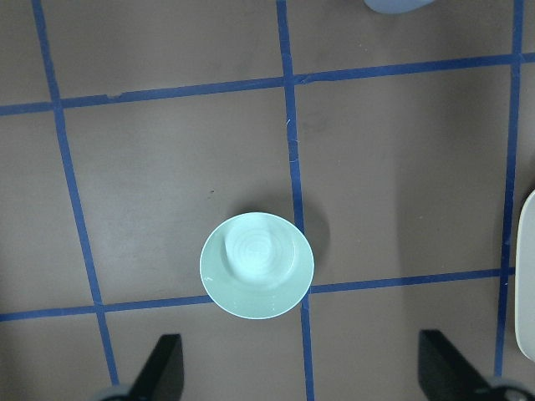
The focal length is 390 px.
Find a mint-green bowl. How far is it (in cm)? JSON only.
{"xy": [256, 264], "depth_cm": 45.0}
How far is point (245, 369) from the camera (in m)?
0.485
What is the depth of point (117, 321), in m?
0.468
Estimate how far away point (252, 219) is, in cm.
43.4
